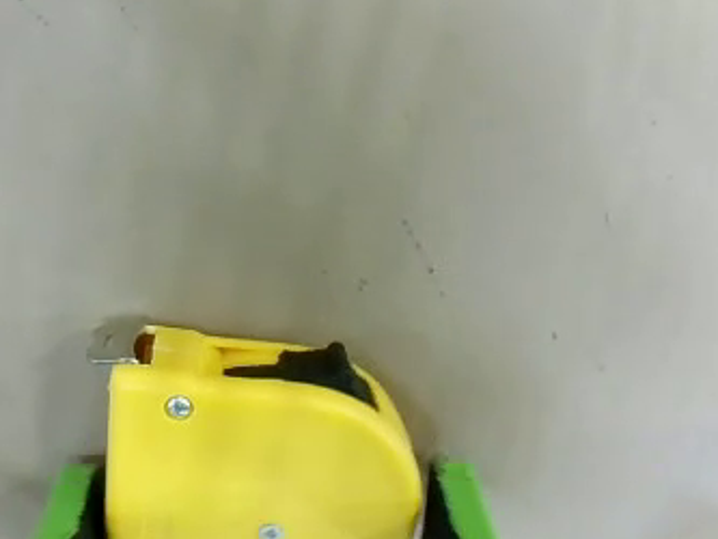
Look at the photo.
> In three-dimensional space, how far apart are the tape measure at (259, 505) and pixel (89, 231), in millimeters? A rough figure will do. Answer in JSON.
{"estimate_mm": 55}
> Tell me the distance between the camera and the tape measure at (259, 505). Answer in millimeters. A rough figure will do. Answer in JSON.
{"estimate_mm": 122}
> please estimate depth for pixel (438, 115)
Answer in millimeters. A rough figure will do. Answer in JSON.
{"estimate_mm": 132}
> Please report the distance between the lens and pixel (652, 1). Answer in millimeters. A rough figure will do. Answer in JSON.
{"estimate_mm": 130}
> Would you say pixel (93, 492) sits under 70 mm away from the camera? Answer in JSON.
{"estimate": false}
